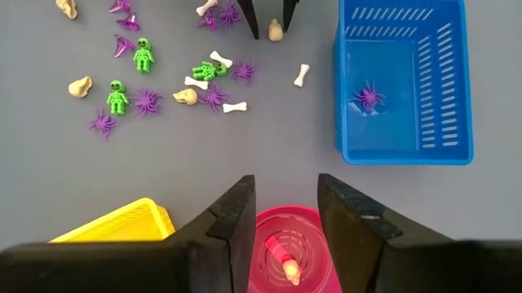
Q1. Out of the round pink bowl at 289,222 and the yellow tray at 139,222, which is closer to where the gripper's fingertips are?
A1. The round pink bowl

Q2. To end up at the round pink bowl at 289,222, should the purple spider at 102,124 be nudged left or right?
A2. Right

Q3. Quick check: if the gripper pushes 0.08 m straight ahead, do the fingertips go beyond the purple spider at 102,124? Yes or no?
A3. No

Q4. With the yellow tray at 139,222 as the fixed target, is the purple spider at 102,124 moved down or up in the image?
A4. Down

